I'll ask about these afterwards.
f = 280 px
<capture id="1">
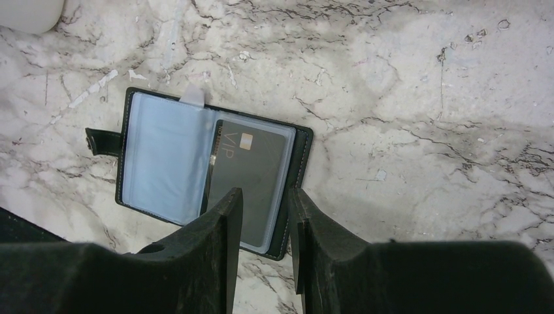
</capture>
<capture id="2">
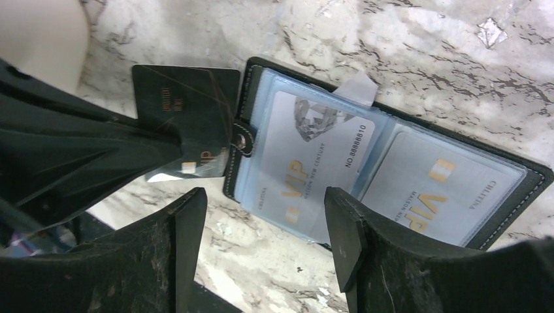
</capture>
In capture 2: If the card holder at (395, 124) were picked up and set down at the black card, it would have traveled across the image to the left.
